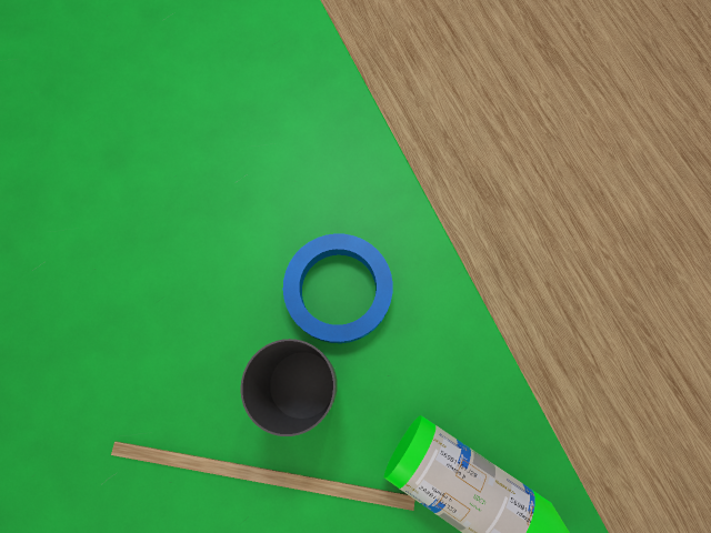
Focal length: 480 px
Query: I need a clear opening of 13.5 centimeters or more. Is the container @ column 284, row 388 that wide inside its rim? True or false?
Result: False
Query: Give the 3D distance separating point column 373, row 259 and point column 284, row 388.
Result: 15.4 centimeters
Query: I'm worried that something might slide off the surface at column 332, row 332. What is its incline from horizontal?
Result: 0 deg
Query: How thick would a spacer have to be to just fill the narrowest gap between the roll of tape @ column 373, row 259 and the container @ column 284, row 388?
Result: 1.2 centimeters
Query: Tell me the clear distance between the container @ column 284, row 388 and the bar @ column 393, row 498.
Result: 4.8 centimeters
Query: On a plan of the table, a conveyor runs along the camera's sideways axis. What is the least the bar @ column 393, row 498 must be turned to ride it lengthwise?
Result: 10 deg
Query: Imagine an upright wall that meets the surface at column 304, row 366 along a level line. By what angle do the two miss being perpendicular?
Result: 0 deg
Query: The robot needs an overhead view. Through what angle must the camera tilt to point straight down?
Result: 13 deg
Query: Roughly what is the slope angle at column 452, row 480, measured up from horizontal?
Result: 3 deg
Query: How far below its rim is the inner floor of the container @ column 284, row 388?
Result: 9.9 centimeters
